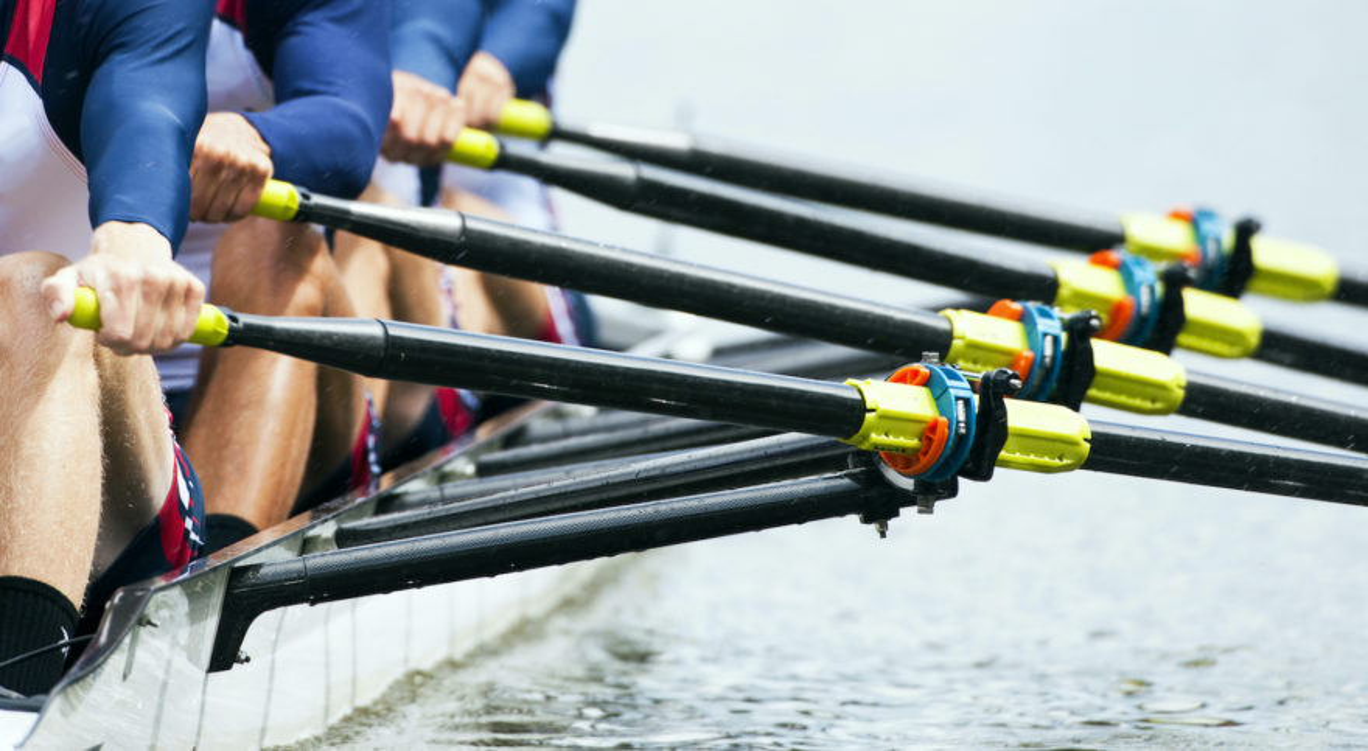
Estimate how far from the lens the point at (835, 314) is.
around 233.7cm
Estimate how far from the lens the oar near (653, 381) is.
around 196.3cm
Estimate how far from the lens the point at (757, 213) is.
around 279.0cm
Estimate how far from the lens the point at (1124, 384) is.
around 236.1cm
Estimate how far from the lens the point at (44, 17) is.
around 210.8cm
